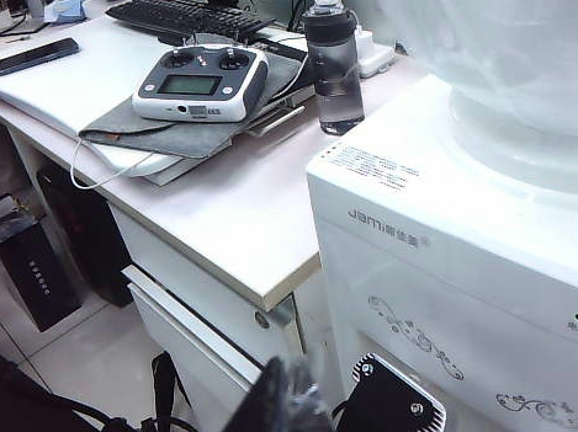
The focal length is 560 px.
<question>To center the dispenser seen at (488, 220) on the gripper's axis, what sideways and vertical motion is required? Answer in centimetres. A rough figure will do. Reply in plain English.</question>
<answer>To center the dispenser seen at (488, 220) on the tool axis, the gripper moves 10 centimetres to the right and 13 centimetres down.</answer>
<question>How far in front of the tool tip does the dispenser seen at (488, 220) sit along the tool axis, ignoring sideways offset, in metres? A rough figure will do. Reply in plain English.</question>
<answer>In the pointing direction, the distance still to close between the jaws and the dispenser seen at (488, 220) is 0.20 metres.</answer>
